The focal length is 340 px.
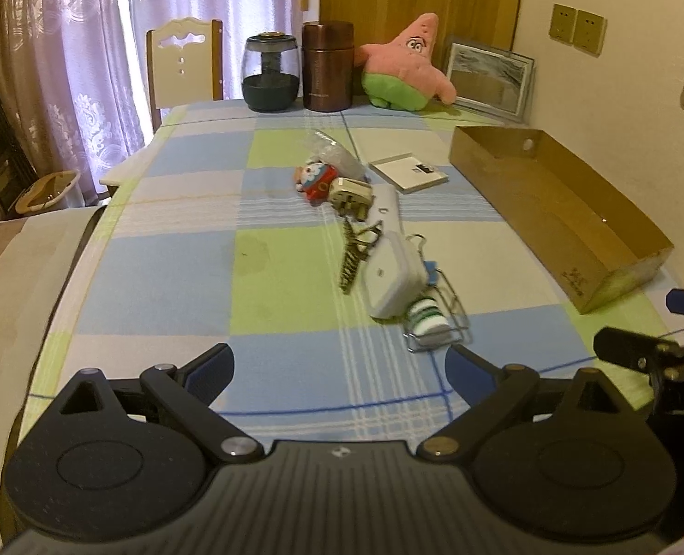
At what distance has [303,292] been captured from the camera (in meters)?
0.327

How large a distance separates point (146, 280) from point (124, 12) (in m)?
1.527

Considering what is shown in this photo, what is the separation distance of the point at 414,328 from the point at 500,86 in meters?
0.681

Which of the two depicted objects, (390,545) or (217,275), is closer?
(390,545)

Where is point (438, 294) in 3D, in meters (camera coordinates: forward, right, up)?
(0.330, 0.095, -0.017)

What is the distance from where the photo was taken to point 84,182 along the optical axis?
4.864 feet

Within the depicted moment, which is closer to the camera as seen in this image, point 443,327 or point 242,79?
point 443,327

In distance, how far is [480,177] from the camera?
0.448 m

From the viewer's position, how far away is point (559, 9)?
452 mm

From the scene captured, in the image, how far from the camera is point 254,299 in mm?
315

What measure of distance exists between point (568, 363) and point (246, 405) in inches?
11.50

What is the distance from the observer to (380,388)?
262 millimetres

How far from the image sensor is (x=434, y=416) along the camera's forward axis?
0.246m

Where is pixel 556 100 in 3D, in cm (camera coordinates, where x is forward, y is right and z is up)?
(57.5, 47.5, 38.5)

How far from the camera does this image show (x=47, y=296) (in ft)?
1.959

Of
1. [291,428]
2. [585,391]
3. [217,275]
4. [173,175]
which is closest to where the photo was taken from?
[585,391]

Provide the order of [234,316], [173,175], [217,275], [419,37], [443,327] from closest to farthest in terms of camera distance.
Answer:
[443,327]
[234,316]
[217,275]
[173,175]
[419,37]

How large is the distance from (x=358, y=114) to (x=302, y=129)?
14.0 cm

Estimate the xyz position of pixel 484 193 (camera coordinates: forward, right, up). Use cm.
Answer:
(45.1, 20.3, 11.8)

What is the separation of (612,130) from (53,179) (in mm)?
2356

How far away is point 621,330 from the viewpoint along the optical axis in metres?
0.131

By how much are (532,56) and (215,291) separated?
2.761 feet

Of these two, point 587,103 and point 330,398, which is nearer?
point 330,398
